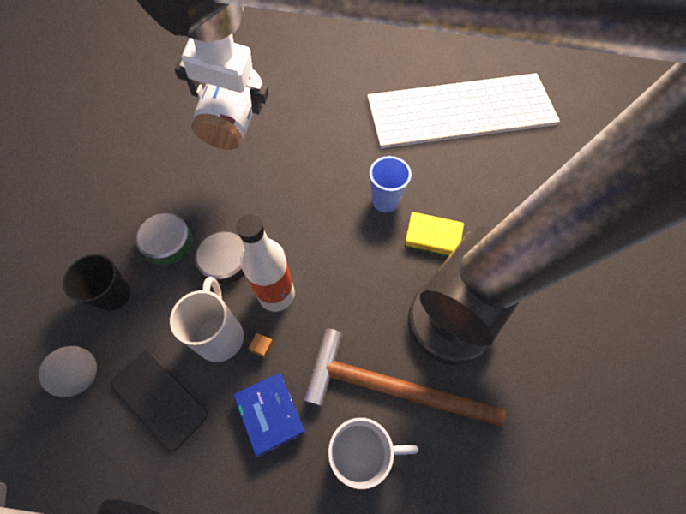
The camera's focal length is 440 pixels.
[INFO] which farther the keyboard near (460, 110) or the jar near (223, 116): keyboard
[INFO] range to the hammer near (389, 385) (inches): 25
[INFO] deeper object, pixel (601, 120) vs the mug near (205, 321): pixel (601, 120)
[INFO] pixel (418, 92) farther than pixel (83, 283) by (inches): 8
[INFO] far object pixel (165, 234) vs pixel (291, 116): pixel (291, 116)
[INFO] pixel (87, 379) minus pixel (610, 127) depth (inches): 13
